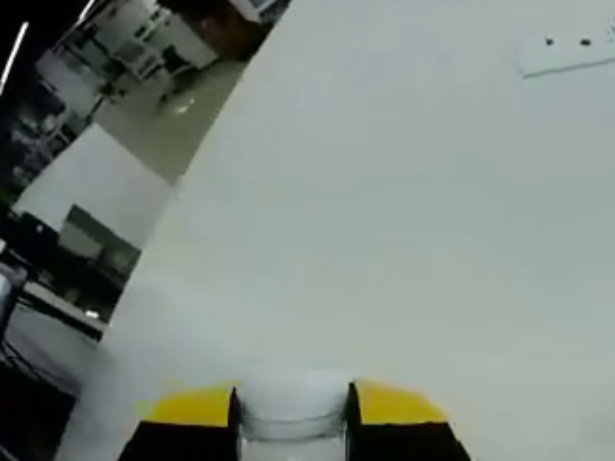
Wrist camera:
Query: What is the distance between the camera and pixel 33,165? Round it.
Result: The depth of pixel 33,165 is 14 ft.
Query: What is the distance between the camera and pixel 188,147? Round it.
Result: The depth of pixel 188,147 is 9 ft.
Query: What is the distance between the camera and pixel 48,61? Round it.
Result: The depth of pixel 48,61 is 13 ft.
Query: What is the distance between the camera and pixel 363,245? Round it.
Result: The depth of pixel 363,245 is 1 ft.
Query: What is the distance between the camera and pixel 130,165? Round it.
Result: The depth of pixel 130,165 is 6 ft.
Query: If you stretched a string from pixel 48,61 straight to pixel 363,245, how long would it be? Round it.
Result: distance from pixel 48,61 to pixel 363,245 is roughly 18 ft
